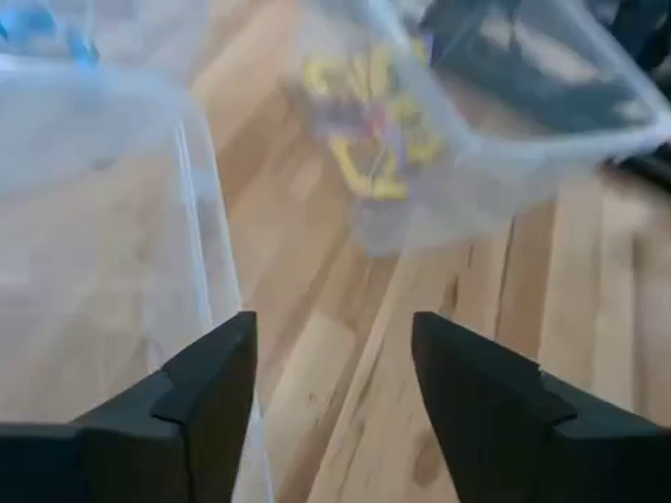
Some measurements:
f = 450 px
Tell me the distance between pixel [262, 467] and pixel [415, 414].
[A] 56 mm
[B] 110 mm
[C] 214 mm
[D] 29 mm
[B]
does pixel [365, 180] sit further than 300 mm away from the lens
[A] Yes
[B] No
[A]
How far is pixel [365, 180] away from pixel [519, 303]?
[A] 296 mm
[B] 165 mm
[B]
